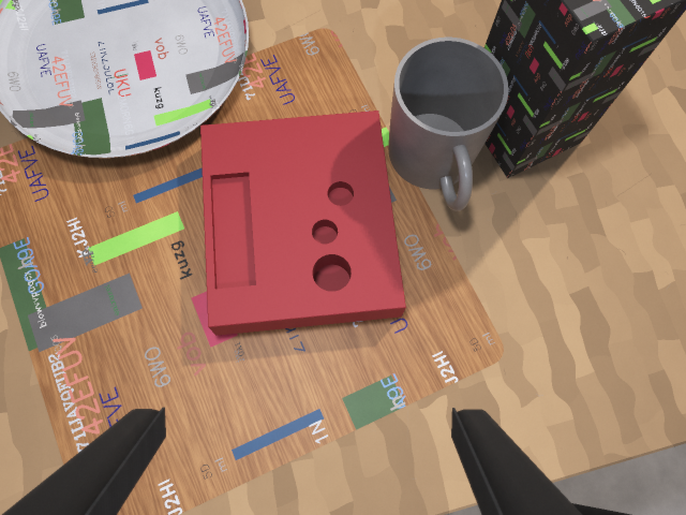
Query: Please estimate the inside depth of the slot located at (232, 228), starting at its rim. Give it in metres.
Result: 0.008
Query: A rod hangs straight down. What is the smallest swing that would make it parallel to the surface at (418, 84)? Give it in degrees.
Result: 2
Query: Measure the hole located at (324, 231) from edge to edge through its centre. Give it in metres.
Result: 0.020
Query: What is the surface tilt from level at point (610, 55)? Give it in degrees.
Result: 90
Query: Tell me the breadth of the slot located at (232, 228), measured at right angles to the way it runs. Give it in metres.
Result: 0.031
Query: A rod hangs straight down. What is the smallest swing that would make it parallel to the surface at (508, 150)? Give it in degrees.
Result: 0
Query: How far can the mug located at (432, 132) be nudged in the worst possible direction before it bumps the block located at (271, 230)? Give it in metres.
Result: 0.007
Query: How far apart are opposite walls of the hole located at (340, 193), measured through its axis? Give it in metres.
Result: 0.021
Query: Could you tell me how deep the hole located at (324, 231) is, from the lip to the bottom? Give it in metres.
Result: 0.016
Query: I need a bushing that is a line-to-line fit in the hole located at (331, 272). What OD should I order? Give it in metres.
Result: 0.030
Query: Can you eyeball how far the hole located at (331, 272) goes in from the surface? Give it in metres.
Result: 0.027
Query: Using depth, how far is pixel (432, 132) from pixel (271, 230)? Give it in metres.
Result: 0.144
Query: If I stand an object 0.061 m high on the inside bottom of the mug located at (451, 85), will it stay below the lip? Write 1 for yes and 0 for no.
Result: 1
